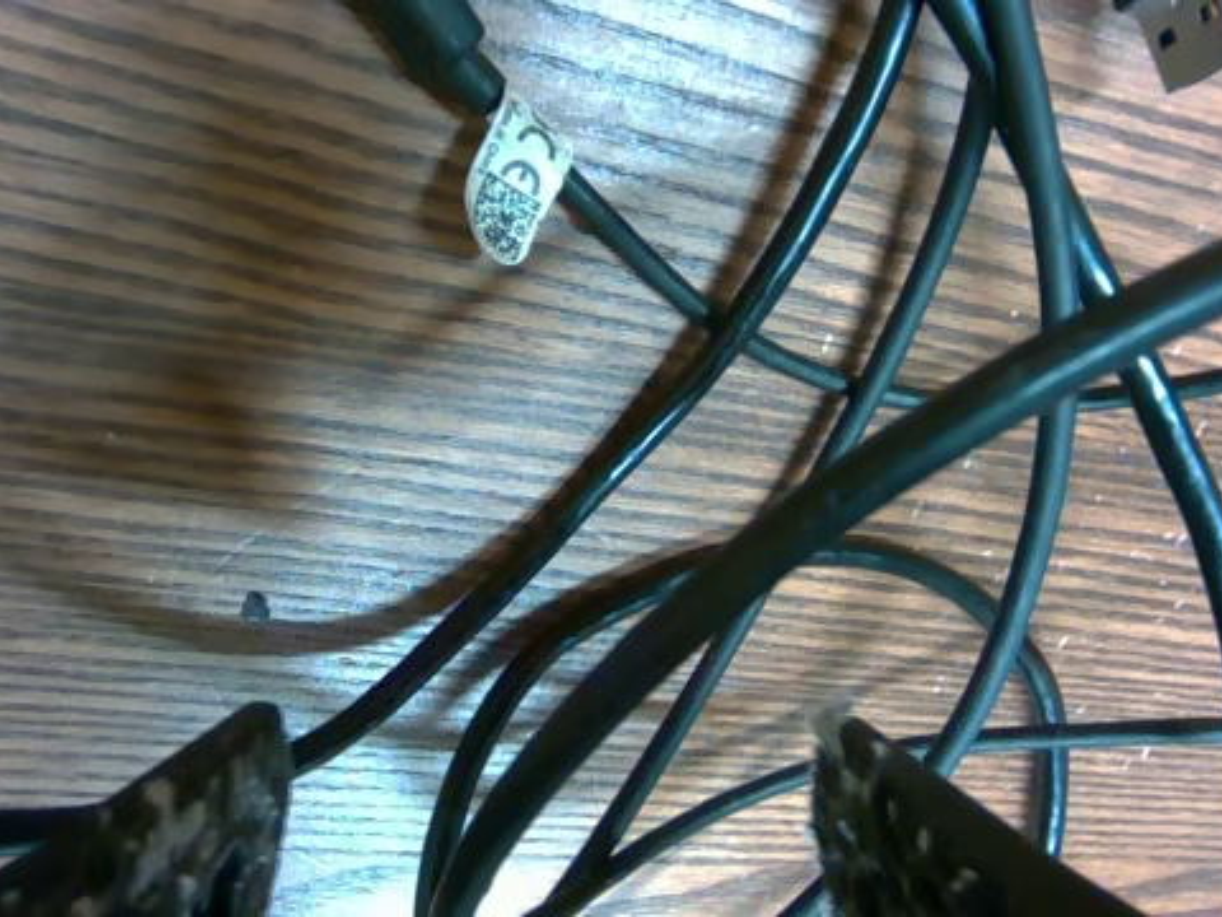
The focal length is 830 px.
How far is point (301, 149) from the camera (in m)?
0.10
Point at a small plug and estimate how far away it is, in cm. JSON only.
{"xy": [1218, 42], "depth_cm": 10.1}
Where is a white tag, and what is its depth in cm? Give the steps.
Position in the image: (523, 161)
Edge pixels: (483, 249), (540, 121)
Size in the image = √((540 - 483)² + (249 - 121)²) = 140 px
Actual size ≈ 1.6 cm
Distance from the camera = focal length × actual size / size in the image = 830 × 1.6 / 140 = 9.5 cm
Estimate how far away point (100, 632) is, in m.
0.12
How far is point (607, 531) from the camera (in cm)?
12.6
